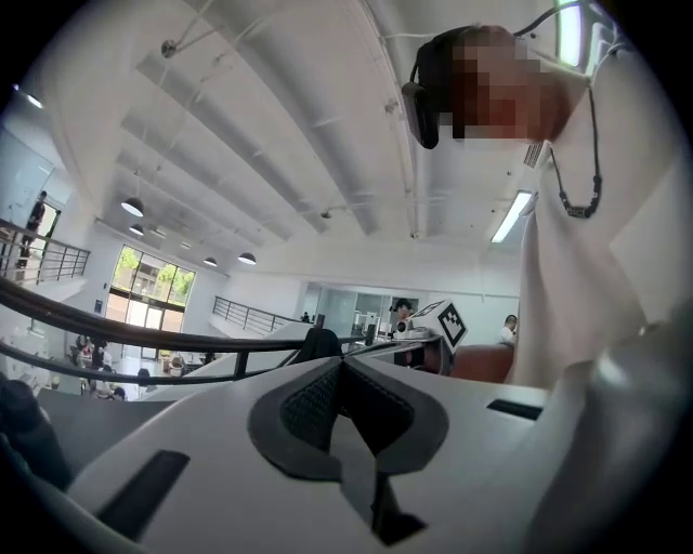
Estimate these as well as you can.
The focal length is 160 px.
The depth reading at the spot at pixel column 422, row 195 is 2.35m.
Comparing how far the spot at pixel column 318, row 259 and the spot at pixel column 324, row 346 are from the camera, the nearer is the spot at pixel column 324, row 346.
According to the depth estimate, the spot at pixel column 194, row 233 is 4.49m from the camera.
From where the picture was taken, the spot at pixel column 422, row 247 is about 3.57m away.
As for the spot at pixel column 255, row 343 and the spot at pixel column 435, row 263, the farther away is the spot at pixel column 435, row 263.
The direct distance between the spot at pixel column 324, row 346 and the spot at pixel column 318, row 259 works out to 3.61m.
